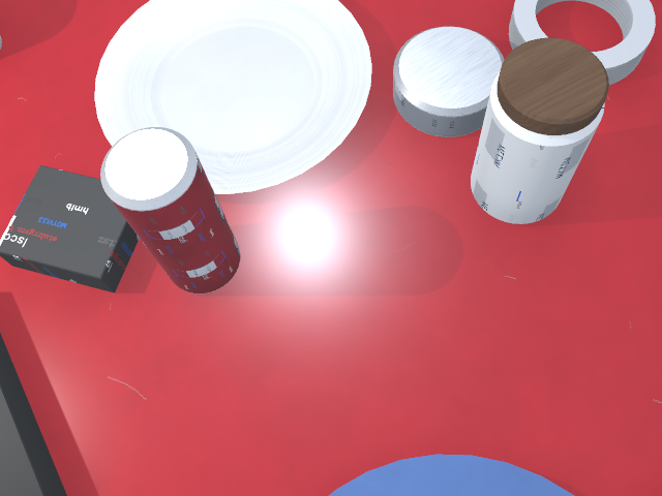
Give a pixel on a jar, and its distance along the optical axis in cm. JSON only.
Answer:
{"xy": [537, 128], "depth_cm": 38.1}

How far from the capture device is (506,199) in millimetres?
456

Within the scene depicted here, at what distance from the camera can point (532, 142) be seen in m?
0.390

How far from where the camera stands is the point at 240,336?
46.6cm

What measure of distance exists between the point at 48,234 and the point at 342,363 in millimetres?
224

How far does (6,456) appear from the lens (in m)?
0.409

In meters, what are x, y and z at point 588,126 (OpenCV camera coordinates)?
(0.149, -0.070, 0.389)

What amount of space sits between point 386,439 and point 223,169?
22.8cm

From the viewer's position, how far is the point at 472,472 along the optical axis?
1.332 ft

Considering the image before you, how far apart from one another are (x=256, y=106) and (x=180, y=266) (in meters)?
0.169

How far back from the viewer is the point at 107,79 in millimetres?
543

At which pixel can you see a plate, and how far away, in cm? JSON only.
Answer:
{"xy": [239, 83], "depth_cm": 55.1}

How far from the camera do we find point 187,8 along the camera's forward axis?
0.576m

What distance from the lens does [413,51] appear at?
0.514 metres

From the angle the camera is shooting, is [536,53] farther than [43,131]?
No

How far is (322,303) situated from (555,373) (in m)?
0.163

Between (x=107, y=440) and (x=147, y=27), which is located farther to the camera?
(x=147, y=27)

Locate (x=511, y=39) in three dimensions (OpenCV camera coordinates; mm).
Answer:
(148, -170, 550)

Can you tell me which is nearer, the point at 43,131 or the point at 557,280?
the point at 557,280

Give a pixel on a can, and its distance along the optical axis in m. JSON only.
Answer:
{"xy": [172, 208], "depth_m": 0.368}
